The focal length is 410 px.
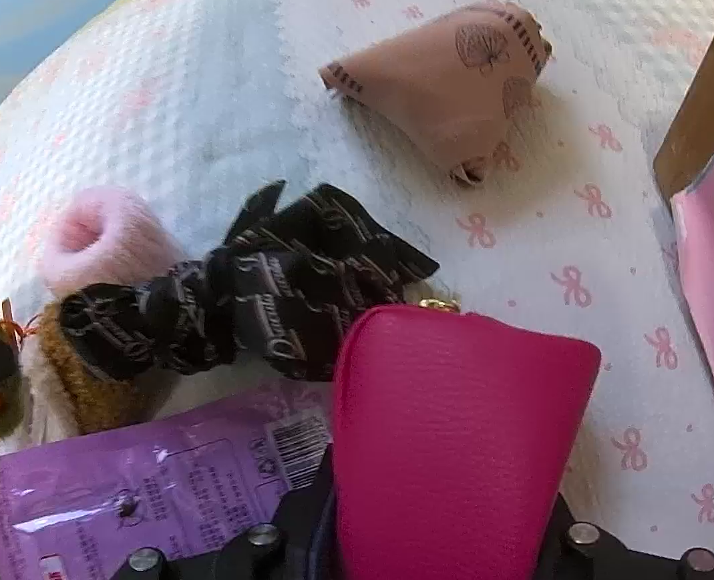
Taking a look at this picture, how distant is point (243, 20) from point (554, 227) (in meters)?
0.265

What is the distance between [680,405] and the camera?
0.112 meters

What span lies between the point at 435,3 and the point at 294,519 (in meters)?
0.267

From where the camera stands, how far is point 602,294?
0.130 meters

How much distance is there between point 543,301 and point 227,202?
0.464 feet

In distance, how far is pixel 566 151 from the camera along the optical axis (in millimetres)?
152

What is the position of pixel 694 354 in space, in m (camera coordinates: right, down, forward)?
(0.129, 0.020, 0.117)

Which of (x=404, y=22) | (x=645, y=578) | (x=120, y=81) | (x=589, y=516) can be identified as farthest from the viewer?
(x=120, y=81)

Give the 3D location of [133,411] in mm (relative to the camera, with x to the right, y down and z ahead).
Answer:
(-99, 48, 154)

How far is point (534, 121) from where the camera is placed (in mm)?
161

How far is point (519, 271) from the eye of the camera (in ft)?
0.453

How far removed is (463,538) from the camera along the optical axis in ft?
0.225

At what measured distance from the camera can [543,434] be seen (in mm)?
71

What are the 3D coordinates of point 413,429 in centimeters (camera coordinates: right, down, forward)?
(1.1, 2.8, 7.9)

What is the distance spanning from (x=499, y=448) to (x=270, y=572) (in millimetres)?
53

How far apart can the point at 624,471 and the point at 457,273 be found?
0.094 m

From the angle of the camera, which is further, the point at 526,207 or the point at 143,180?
the point at 143,180

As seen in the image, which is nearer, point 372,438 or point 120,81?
point 372,438

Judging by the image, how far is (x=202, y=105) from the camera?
0.713 ft

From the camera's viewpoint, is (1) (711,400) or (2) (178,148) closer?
(1) (711,400)

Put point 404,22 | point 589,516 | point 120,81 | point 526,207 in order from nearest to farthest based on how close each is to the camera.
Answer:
point 589,516 < point 526,207 < point 404,22 < point 120,81

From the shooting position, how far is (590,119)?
154mm

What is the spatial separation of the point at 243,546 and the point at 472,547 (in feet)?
0.155
